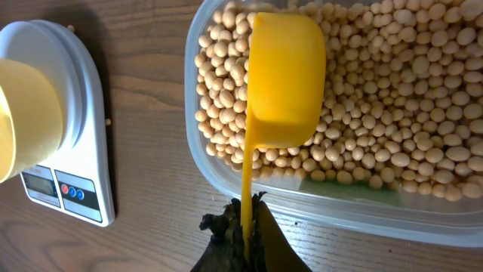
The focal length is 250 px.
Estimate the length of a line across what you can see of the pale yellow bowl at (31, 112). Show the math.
Actual size ≈ 9.1 cm
Opposite edges: (31, 66), (31, 166)
Apparent size = 166 − 66 = 100 px
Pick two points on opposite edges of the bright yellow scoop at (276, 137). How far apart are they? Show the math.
Actual size ≈ 2.6 cm
Opposite edges: (245, 135), (307, 139)
Apparent size = √((307 − 245)² + (139 − 135)²) = 62 px
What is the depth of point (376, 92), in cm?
12.8
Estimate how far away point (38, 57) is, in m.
0.230
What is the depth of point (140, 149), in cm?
25.3
